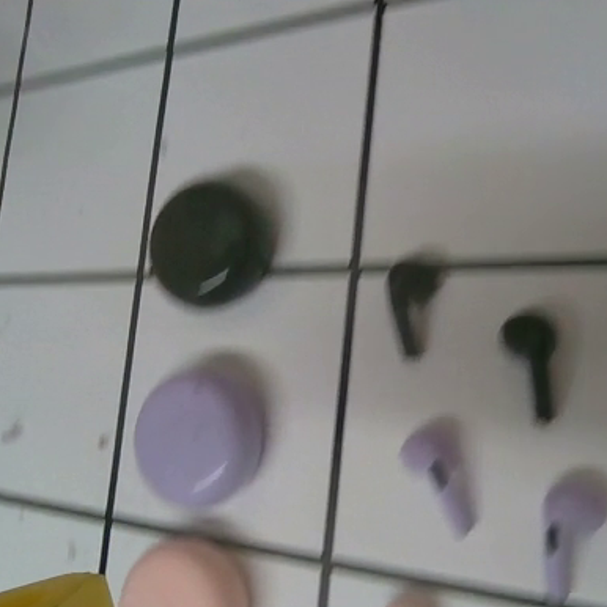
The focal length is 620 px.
Suppose the image is mirrored so that its left and right trade places. Is the lilac charging case @ (200, 422) then on the left or right side? Right.
With the camera held level facing north, which way from centre lies the lilac earbud @ (428, 453), west or east? East.
Should the camera swing left or right to carry the lilac charging case @ (200, 422) away from the centre of the view? Right.
